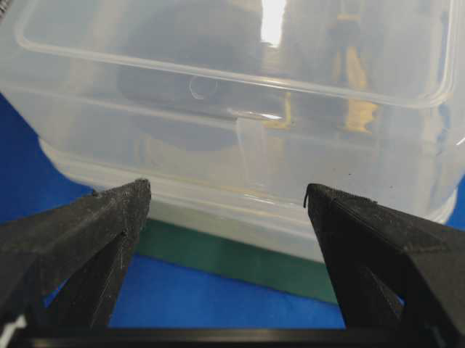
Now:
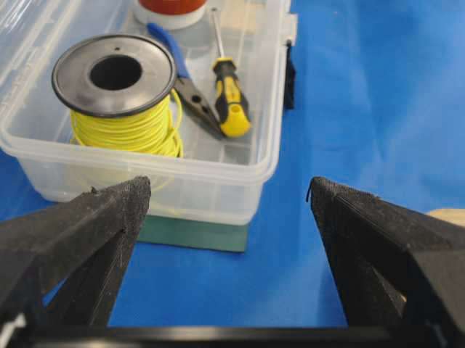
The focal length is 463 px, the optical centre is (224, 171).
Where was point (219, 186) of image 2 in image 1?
hidden
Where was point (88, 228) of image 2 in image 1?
on the gripper
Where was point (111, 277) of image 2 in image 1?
on the gripper
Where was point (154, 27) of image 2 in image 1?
out of view
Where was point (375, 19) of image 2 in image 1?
out of view
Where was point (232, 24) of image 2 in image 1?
out of view
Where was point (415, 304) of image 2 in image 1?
on the gripper
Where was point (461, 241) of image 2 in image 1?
on the gripper
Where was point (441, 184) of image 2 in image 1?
out of view
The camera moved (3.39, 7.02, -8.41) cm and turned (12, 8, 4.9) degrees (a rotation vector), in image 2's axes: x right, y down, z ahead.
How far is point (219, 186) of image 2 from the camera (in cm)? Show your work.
Same point in image 1: hidden, so can't triangulate
Depth ≈ 29.7 cm
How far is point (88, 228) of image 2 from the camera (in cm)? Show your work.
Same point in image 1: it moves with the camera, so can't triangulate
Depth ≈ 11.4 cm
